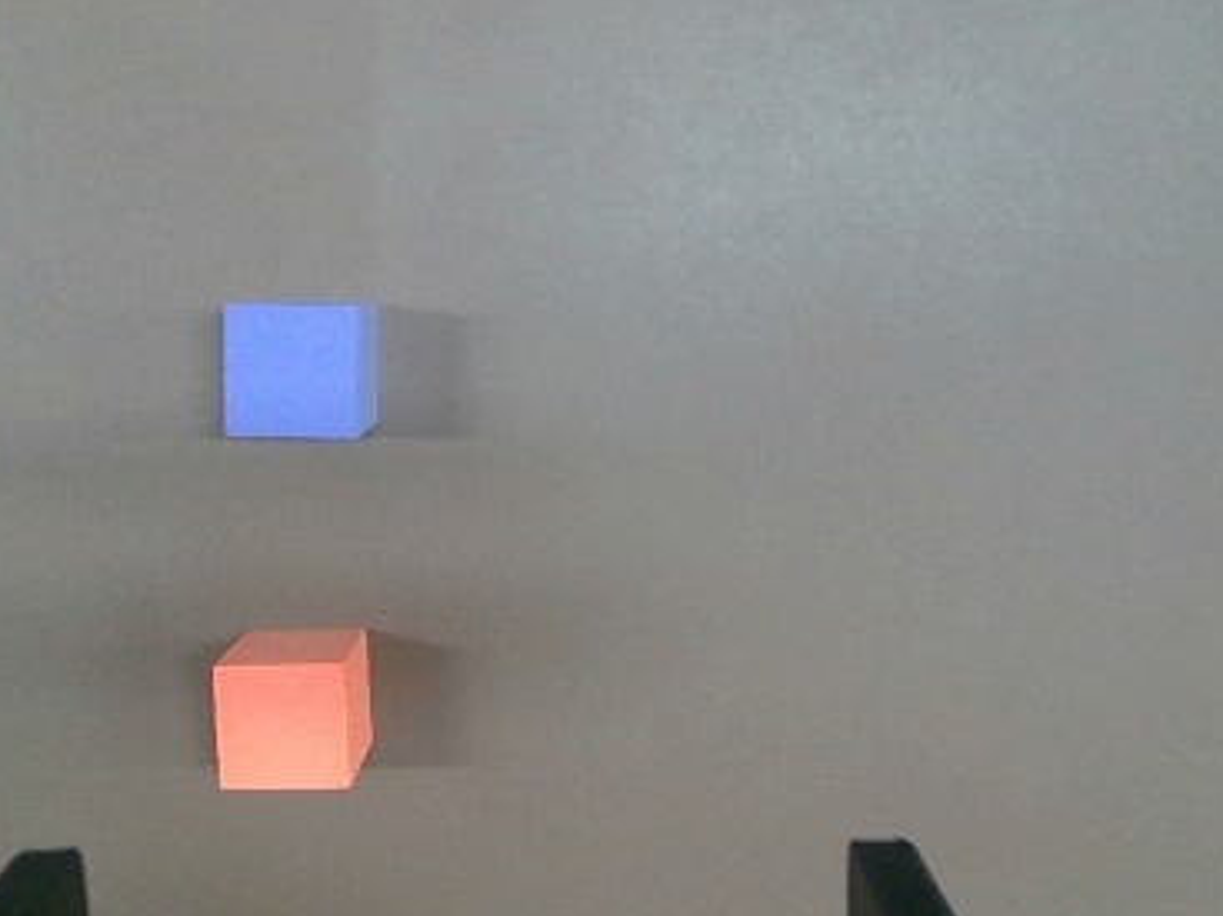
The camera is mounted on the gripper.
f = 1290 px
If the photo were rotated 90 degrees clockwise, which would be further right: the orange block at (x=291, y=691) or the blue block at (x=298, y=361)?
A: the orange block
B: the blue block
B: the blue block

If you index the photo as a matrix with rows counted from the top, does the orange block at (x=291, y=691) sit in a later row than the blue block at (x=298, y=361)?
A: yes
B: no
A: yes

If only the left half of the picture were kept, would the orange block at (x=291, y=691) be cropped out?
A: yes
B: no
B: no

